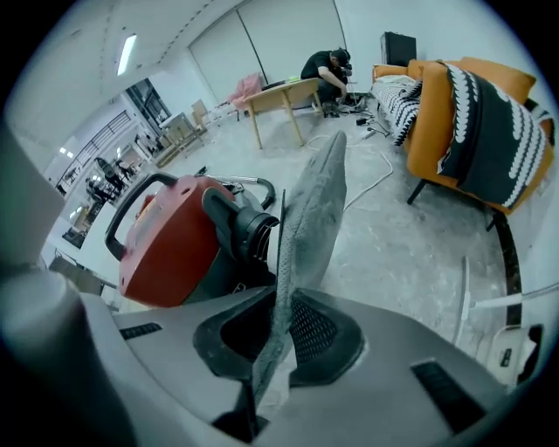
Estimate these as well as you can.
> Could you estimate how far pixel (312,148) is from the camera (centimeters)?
It's about 88.6cm away.
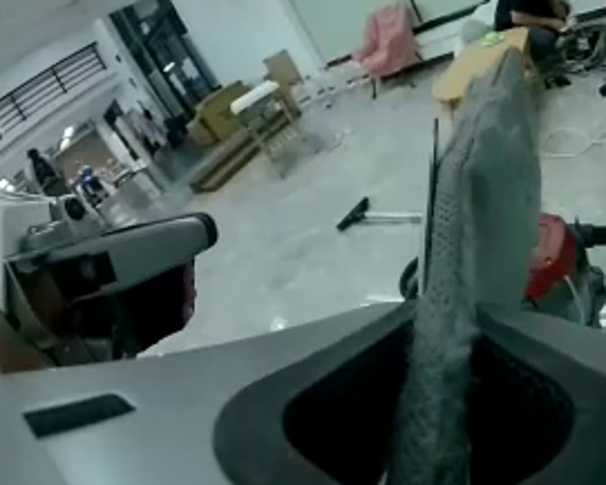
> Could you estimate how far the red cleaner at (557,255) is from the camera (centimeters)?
It's about 60.1cm away.
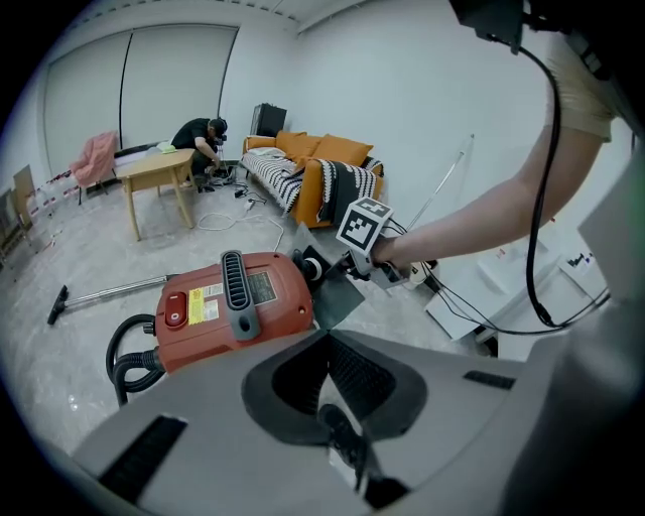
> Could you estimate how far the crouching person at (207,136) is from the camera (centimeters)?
It's about 117.2cm away.
